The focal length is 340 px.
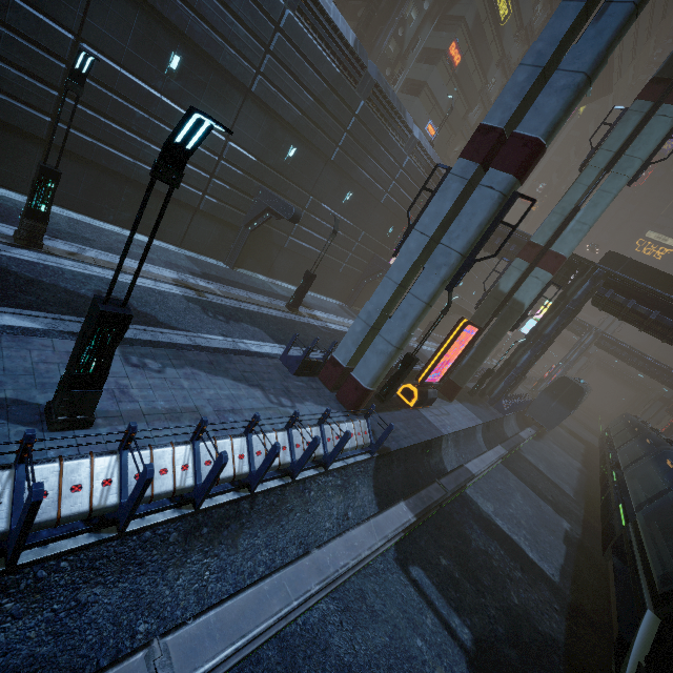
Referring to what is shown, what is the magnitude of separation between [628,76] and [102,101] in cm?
10580

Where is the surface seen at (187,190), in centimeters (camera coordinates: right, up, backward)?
(-728, 713, -1647)

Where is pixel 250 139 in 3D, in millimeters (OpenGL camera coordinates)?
(-4350, 10007, -17078)

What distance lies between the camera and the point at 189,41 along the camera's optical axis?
1352 centimetres

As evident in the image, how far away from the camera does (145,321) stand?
10188 mm

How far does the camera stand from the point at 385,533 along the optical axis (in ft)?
28.0

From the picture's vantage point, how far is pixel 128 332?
926cm

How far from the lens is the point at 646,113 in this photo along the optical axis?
54.3 feet

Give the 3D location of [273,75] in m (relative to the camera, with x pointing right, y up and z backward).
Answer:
(-2.95, 12.31, -15.85)

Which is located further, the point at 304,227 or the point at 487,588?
the point at 304,227

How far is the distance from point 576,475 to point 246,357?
94.2 feet

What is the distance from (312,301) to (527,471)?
17697mm

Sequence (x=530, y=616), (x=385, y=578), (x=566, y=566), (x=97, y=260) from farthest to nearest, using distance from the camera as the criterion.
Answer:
(x=566, y=566) → (x=97, y=260) → (x=530, y=616) → (x=385, y=578)

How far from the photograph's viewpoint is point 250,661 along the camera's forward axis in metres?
5.45

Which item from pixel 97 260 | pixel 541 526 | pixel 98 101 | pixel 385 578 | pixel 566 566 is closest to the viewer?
pixel 385 578

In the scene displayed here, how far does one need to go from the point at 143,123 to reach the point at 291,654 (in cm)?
1799

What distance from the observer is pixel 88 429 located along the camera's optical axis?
6152 millimetres

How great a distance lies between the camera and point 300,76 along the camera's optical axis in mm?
16578

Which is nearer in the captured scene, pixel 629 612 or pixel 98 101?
pixel 629 612

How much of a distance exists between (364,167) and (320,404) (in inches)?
683

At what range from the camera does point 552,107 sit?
9.28 m

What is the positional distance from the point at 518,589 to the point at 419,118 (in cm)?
3935

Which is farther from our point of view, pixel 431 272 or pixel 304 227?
pixel 304 227
